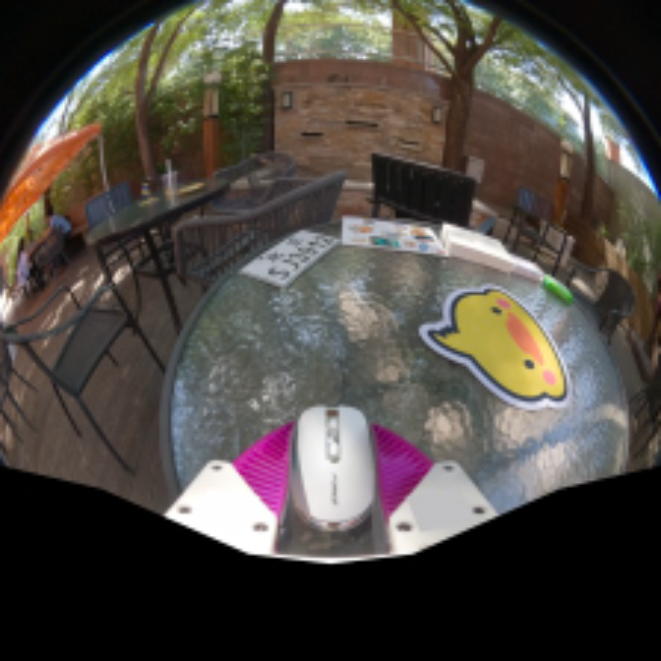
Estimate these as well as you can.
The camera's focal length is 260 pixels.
**Question:** For my depth test, please say which of the spot at (461, 494) and the spot at (331, 134) is the farther object.
**Answer:** spot at (331, 134)

**Question:** Quick check: how far is the spot at (485, 210) from the spot at (458, 131)? Use meters. Leave out the unit.
**Answer:** 1.96

**Question:** Of the spot at (458, 131) and the spot at (390, 526), which has the smaller depth?
**Answer:** spot at (390, 526)

**Question:** How far does the camera sit from the spot at (497, 202)? Use meters. Leave out the unit.
**Answer:** 3.56

**Question:** For this image, determine the depth of the spot at (160, 503). Use meters. Leave out the unit.
**Answer:** 0.64

**Question:** From this vantage point, how far off is the spot at (485, 210)? Use meters. Leave out the unit.
**Answer:** 2.01

